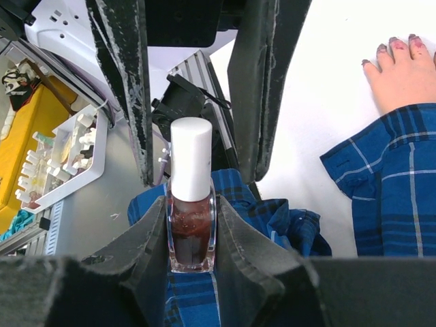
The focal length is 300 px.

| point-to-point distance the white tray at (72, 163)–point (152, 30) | 68 centimeters |
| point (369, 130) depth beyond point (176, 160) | 26 centimeters |
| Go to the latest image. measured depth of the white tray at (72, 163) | 73 centimeters |
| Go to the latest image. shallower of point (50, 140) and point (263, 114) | point (263, 114) |
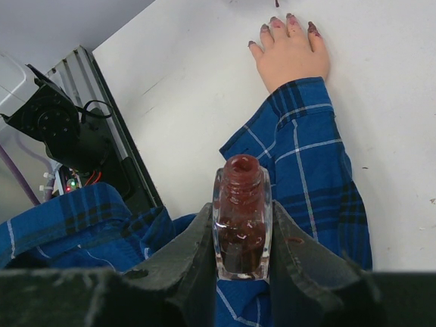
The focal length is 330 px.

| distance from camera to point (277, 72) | 37 centimeters |
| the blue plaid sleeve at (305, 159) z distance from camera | 30 centimeters |
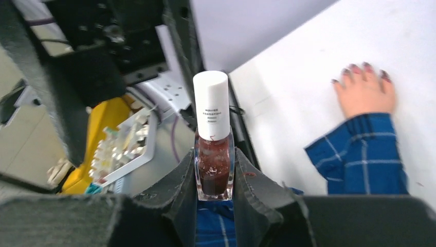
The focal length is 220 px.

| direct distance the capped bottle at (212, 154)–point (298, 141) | 38 centimeters |
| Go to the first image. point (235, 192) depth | 29 centimeters |
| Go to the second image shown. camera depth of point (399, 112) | 33 centimeters |
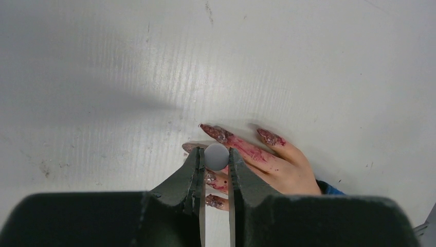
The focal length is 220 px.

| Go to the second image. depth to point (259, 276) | 12 centimeters |
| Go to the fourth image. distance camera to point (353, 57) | 27 centimeters |
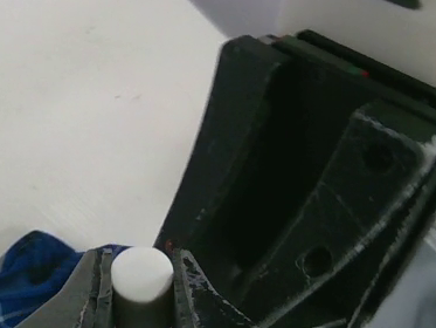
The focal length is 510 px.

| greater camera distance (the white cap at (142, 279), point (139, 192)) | point (139, 192) |
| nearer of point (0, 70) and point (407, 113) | point (407, 113) |
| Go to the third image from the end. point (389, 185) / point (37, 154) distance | 277 centimeters |
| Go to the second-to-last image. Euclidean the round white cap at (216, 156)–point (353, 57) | 24 centimeters |
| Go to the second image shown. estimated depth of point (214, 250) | 11 centimeters |
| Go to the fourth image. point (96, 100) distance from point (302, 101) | 20 centimeters |
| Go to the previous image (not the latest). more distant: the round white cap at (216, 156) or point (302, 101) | point (302, 101) |
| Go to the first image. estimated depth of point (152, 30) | 14 centimeters |
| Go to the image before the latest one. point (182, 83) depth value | 18 centimeters |
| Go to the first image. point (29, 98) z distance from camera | 272 centimeters |
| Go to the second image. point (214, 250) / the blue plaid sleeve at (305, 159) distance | 21 centimeters |
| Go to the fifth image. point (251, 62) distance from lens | 16 centimeters |
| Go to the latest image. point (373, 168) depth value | 14 centimeters |
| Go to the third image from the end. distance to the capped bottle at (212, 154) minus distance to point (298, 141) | -34 centimeters |
